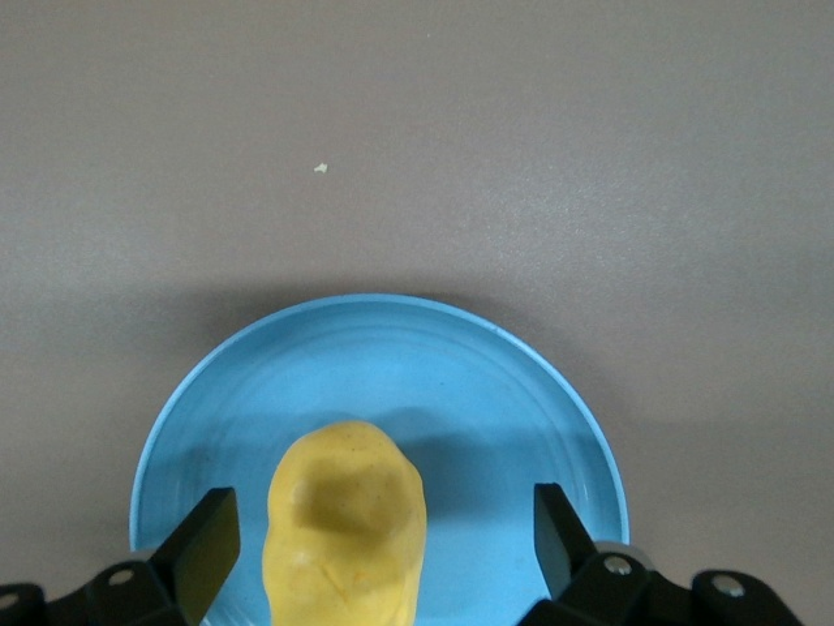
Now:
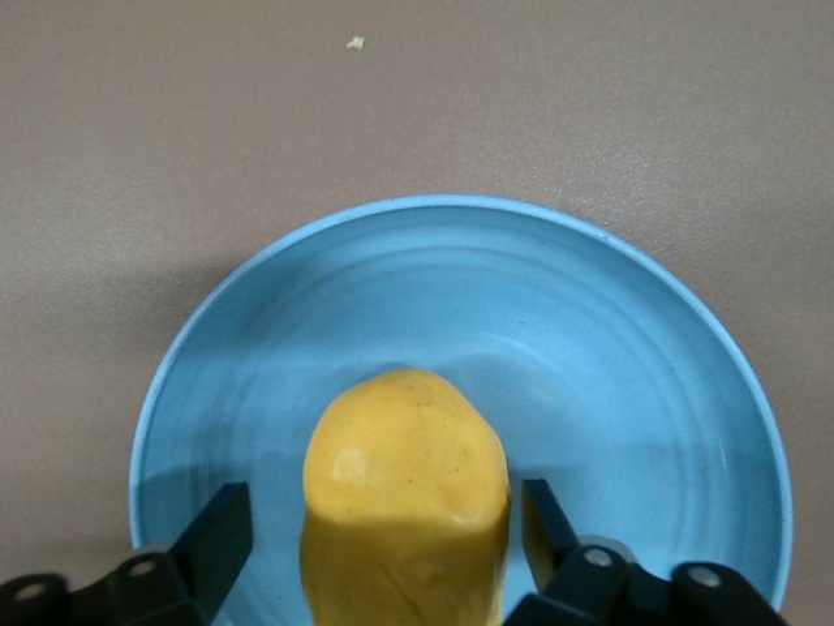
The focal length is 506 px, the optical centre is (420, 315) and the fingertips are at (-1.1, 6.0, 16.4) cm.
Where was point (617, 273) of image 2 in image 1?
[509, 352]
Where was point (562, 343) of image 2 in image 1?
[471, 399]
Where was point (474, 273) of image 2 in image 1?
[407, 346]
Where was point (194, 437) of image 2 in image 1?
[188, 453]
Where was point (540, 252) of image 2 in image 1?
[455, 333]
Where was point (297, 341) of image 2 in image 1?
[273, 386]
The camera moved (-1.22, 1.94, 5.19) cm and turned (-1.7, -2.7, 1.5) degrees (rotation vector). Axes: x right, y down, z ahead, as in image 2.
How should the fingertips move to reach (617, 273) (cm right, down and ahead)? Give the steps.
In image 1: (509, 352)
Lens distortion: small
With the camera's turn undone = (509, 352) rotated by (1.7, 2.7, -1.5) degrees = (534, 335)
Shift in x = 534 - 617 = -83 px
Pixels from centre = 534 - 420 = 114 px
Depth = (focal length * move right - pixels from centre * move ahead) / shift = (506 * (-1.22) - 114 * 5.19) / (-83) = (-617.32 - 591.66) / (-83) = -1208.98 / (-83) = 14.6 cm
Right of the camera = (x - centre x) * depth / focal length = (617 - 420) * 14.6 / 506 = 5.7 cm
Down from the camera = (y - centre y) * depth / focal length = (273 - 315) * 14.6 / 506 = -1.2 cm
From the fingertips = (right, down, depth) - fingertips = (5.7, -1.2, 14.6) - (-1.1, 6.0, 16.4) = (6.8, -7.2, -1.8) cm
If I closed now, would that point be between the fingertips? no
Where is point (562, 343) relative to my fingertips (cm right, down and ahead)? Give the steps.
In image 1: (471, 399)
Lens distortion: small
With the camera's turn undone = (471, 399) rotated by (1.7, 2.7, -1.5) degrees = (497, 382)
Shift in x = 497 - 562 = -65 px
Pixels from centre = 497 - 420 = 77 px
Depth = (focal length * move right - pixels from centre * move ahead) / shift = (506 * (-1.22) - 77 * 5.19) / (-65) = (-617.32 - 399.63) / (-65) = -1016.95 / (-65) = 15.6 cm
Right of the camera = (x - centre x) * depth / focal length = (562 - 420) * 15.6 / 506 = 4.4 cm
Down from the camera = (y - centre y) * depth / focal length = (343 - 315) * 15.6 / 506 = 0.9 cm
From the fingertips = (right, down, depth) - fingertips = (4.4, 0.9, 15.6) - (-1.1, 6.0, 16.4) = (5.5, -5.1, -0.8) cm
If I closed now, would that point be between the fingertips? no
